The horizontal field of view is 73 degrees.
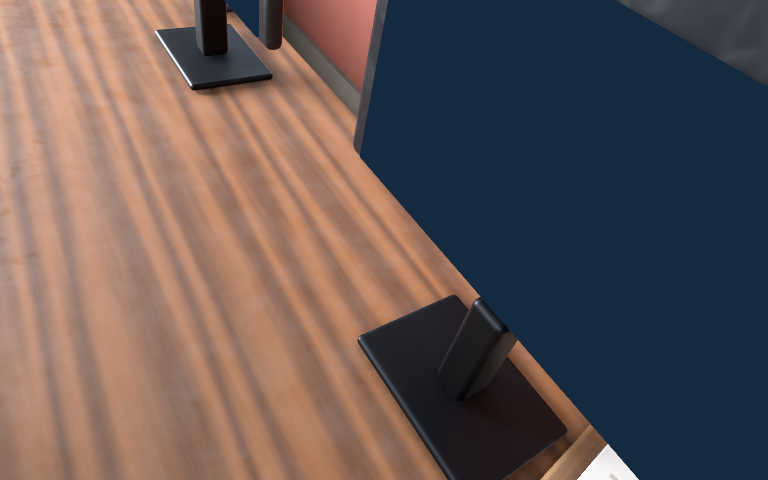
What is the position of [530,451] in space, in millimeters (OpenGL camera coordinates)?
(160, -231, -563)

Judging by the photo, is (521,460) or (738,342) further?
(521,460)

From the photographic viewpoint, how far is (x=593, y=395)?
0.413m

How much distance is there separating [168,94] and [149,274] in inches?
16.23

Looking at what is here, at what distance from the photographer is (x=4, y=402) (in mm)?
512

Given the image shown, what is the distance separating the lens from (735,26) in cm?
26.4

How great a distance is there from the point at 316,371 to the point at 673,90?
0.456m

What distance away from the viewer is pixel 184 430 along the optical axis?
525mm

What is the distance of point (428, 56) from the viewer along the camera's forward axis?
460 millimetres

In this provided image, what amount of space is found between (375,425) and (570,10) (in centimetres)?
44.1

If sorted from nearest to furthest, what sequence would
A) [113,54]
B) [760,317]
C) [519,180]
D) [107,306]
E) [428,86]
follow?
[760,317]
[519,180]
[428,86]
[107,306]
[113,54]

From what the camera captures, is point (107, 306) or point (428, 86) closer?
point (428, 86)

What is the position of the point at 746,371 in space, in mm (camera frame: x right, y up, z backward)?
(215, -78, -306)

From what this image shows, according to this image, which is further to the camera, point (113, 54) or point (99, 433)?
point (113, 54)

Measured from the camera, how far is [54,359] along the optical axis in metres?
0.551

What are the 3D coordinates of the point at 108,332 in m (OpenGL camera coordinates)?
(-0.312, -0.105, -0.583)

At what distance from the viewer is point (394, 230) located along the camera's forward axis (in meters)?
0.782

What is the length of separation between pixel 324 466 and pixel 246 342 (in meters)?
0.170

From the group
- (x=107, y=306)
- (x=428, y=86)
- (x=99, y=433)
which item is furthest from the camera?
(x=107, y=306)

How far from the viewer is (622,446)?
0.403 m

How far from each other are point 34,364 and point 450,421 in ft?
1.471

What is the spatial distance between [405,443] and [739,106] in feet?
1.445

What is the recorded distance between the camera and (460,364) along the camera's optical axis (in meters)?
0.552
